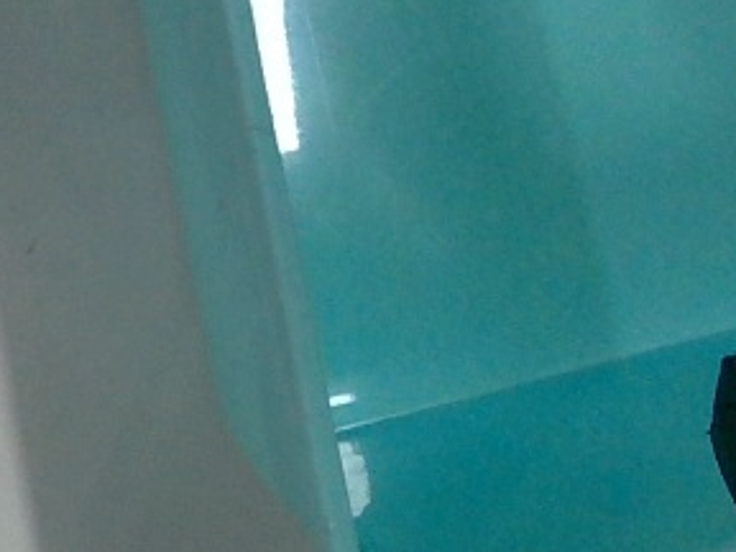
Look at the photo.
How far is the spot at <11, 371> from me, looking through this camera? Tell me briefly. Approximately 205 millimeters.
What is the depth value of the spot at <578, 83>? Tell me briefly. Somewhere near 252 millimeters.
Can you tell if the spot at <57, 535> is more than 500 millimeters away from the camera? True or false? false
distance from camera to the spot at <123, 387>? Answer in a sentence. The camera is 213 millimeters from the spot at <123, 387>.
How far do you reckon the spot at <57, 535> is from the spot at <346, 29>? Tell me briefly. Looks like 125 millimeters.
Give me the depth of the spot at <49, 525>. Tell me briefly. 208 millimeters, roughly.
